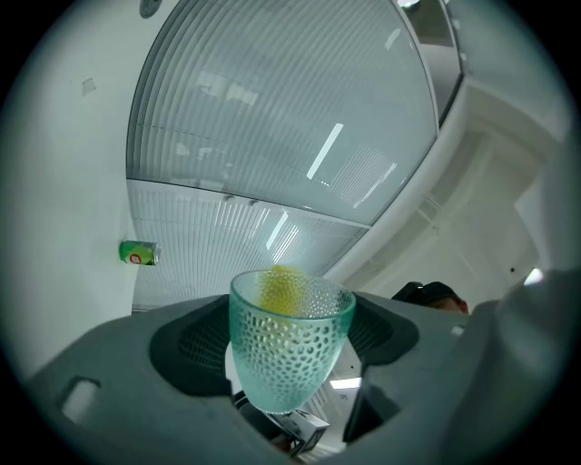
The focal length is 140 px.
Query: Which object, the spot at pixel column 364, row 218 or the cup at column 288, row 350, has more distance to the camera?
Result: The spot at pixel column 364, row 218
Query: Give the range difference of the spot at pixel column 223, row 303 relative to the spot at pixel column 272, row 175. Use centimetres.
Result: -42.7 cm
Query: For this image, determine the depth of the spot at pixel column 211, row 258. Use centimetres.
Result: 65.3 cm
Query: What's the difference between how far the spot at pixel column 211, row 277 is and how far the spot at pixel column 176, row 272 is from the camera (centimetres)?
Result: 14.5 cm
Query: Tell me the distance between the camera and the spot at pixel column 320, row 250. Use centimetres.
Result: 110.7 cm
